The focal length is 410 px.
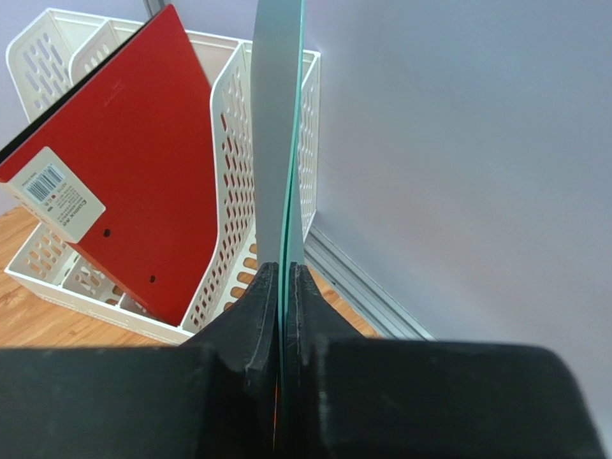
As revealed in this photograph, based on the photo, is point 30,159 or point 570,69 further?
point 30,159

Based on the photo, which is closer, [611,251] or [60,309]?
[611,251]

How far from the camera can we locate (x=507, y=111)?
30.1 cm

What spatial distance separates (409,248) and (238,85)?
264mm

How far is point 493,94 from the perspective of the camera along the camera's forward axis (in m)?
0.301

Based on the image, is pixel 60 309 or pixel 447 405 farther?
pixel 60 309

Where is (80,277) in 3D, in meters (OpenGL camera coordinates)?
(-0.286, -0.061, -0.502)

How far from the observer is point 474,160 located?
34.6cm

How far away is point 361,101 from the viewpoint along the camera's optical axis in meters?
0.409

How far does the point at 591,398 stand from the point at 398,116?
328 mm

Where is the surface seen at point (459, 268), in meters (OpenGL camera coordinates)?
(0.161, -0.041, -0.440)

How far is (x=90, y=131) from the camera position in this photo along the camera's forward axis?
34.1 centimetres

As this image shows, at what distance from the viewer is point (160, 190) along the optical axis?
1.409 ft

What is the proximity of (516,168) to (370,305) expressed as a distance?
0.949 feet

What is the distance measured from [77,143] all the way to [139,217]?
0.100 meters

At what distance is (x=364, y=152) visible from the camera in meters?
0.451

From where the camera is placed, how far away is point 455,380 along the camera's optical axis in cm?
3.2

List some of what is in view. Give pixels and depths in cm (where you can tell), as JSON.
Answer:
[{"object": "teal folder", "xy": [275, 144]}, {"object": "white file rack", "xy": [226, 192], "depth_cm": 46.3}, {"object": "red folder", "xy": [129, 192], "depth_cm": 39.2}]
